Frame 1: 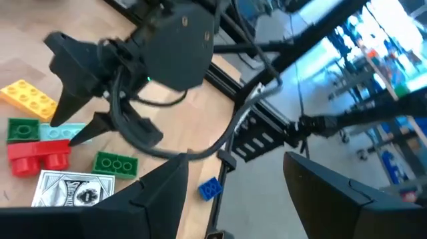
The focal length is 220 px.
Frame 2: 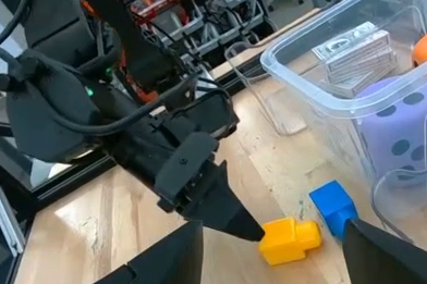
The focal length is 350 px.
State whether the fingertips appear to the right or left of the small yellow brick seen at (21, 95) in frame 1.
Right
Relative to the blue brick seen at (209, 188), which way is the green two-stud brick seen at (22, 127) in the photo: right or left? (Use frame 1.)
Left
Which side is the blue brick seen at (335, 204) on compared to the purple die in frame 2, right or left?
Left
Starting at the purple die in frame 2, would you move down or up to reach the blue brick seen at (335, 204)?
Down
